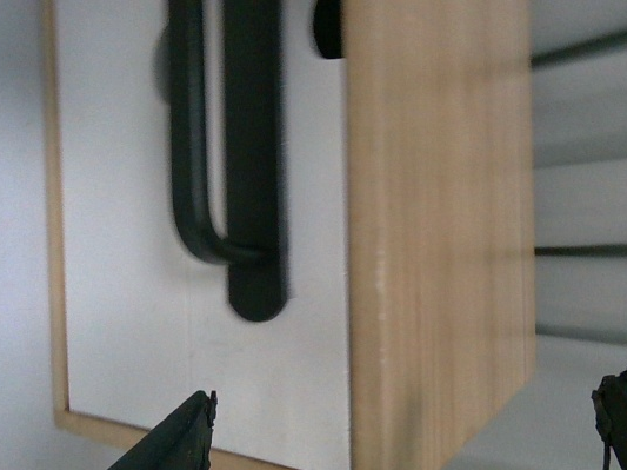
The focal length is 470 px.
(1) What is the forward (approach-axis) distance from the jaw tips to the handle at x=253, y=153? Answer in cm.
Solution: 8.6 cm
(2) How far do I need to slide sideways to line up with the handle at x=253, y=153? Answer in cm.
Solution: 4.0 cm left
